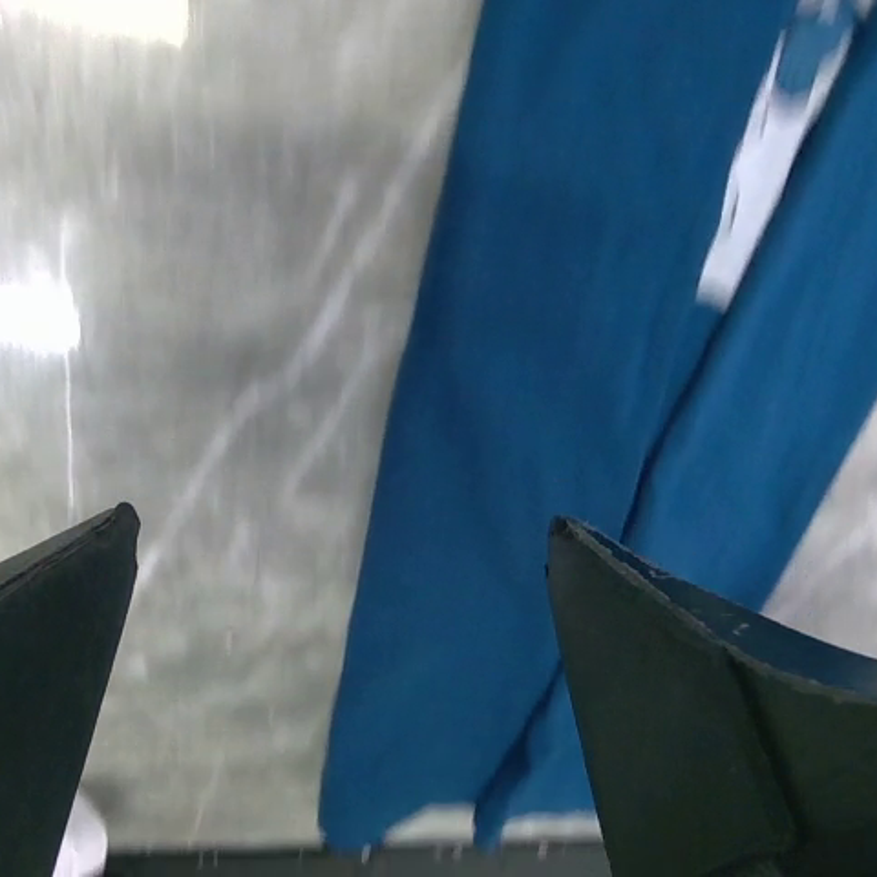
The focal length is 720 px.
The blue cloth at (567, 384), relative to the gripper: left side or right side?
Right, judging by the image.
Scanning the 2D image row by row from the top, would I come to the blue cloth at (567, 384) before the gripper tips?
Yes.
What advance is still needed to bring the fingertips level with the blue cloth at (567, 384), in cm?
10.2 centimetres along the approach axis.
